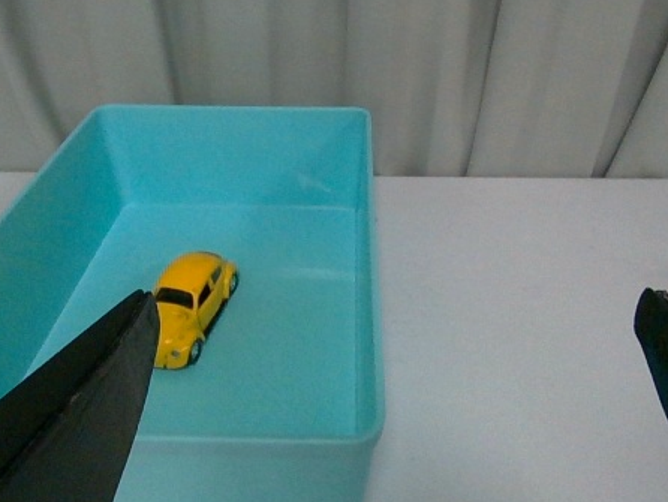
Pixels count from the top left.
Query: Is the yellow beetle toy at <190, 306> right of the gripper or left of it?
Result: left
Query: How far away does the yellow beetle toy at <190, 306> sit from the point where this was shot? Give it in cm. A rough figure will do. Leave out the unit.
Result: 40
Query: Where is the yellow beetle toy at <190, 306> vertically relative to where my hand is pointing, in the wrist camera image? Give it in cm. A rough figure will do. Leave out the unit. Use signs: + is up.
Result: -21
